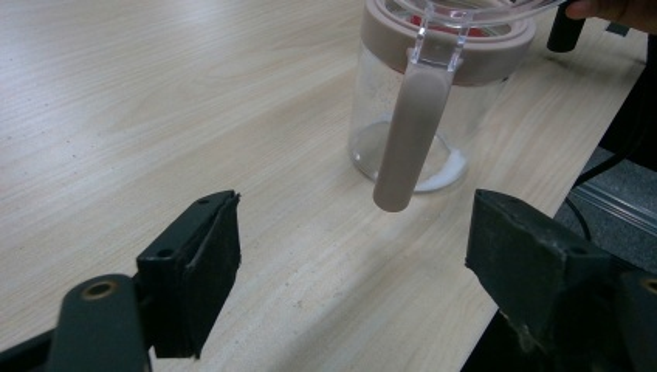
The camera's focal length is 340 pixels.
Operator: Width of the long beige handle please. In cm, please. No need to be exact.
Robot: 2
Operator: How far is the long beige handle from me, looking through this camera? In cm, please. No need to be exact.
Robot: 12
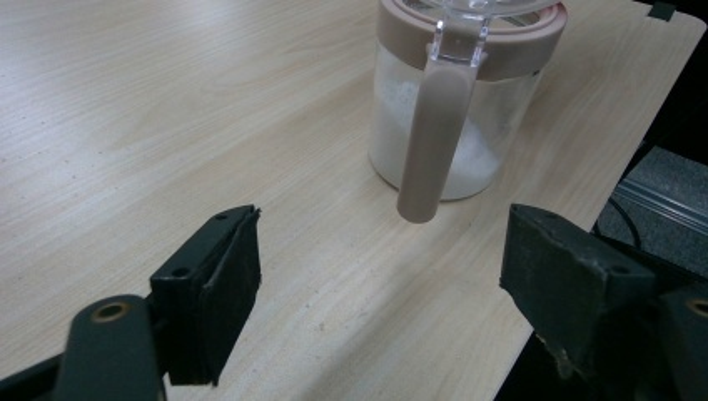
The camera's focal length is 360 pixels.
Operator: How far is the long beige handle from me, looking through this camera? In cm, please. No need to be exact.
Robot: 12
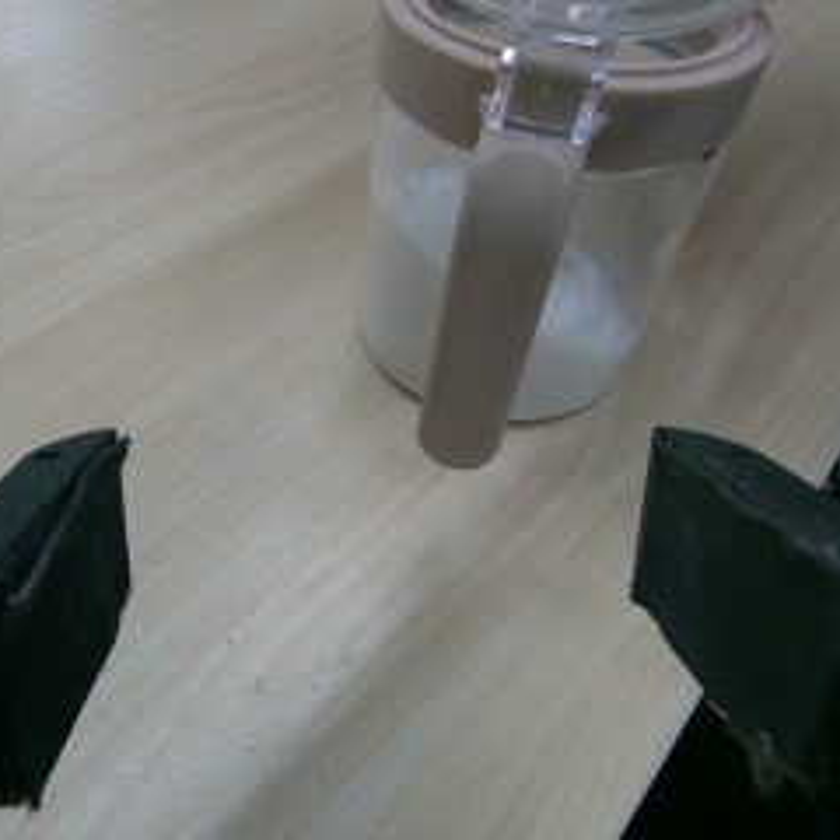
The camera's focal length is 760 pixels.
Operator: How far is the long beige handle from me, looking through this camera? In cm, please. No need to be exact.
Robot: 12
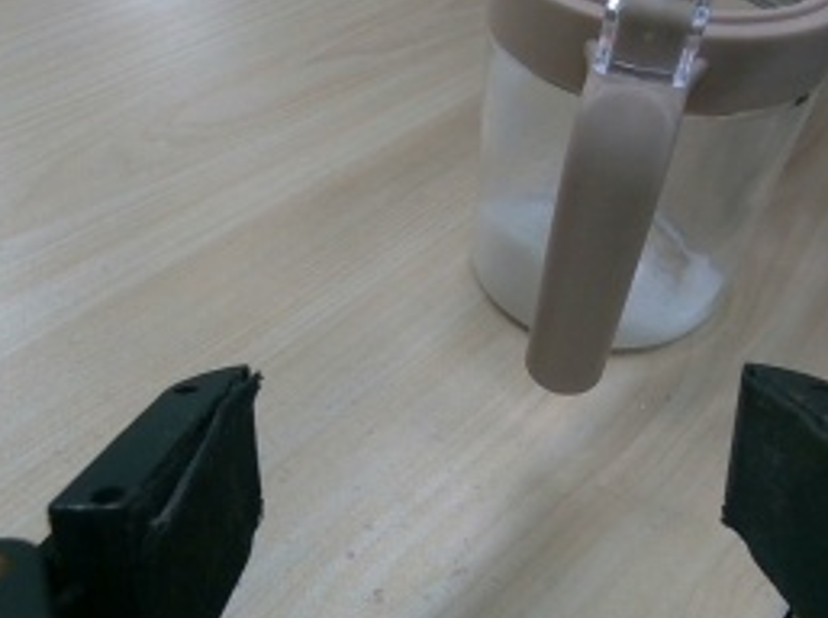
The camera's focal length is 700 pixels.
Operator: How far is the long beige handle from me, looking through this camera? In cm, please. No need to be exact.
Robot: 12
